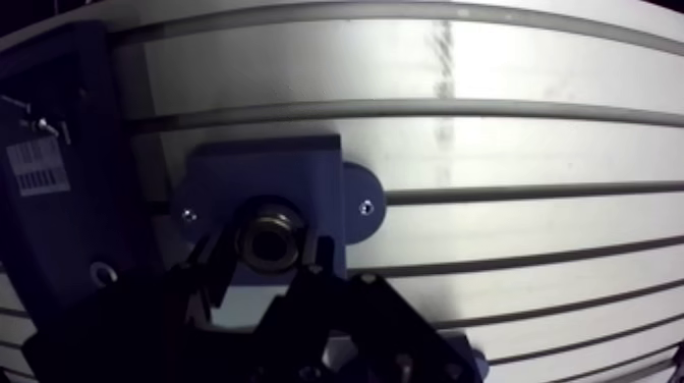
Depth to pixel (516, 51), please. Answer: 176 mm
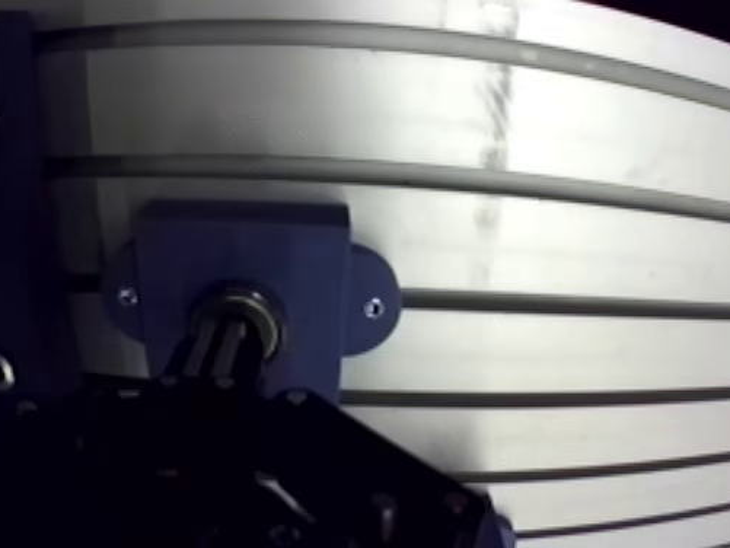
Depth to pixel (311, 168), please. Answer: 203 mm
